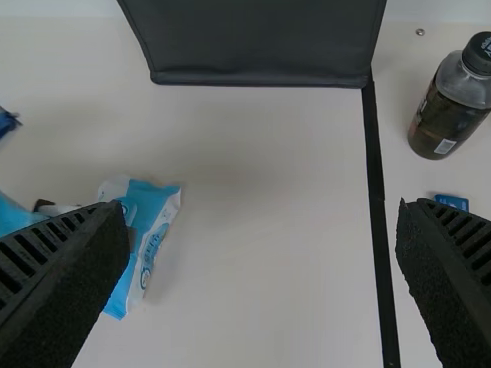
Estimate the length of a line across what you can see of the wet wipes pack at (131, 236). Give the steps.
True span ≈ 15.4 cm
Endpoints: (116, 318), (142, 181)
Span in pixels = √((142 - 116)² + (318 - 181)²) = 139 px
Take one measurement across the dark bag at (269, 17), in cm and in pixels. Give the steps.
True span ≈ 29.0 cm
Endpoints: (126, 17), (381, 17)
Span in pixels = 381 - 126 = 255 px
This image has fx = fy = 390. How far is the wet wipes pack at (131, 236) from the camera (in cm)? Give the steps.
Depth = focal length × true span / span in pixels = 390 × 15.4 / 139 = 43.2 cm
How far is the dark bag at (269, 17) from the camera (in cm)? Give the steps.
Depth = focal length × true span / span in pixels = 390 × 29.0 / 255 = 44.4 cm
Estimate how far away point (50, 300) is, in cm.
7.4
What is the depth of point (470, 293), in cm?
7.5
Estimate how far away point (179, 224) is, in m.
0.46
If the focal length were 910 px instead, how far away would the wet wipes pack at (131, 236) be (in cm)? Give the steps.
Depth = focal length × true span / span in pixels = 910 × 15.4 / 139 = 100.8 cm
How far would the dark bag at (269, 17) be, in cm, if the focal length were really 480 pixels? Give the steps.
Depth = focal length × true span / span in pixels = 480 × 29.0 / 255 = 54.6 cm
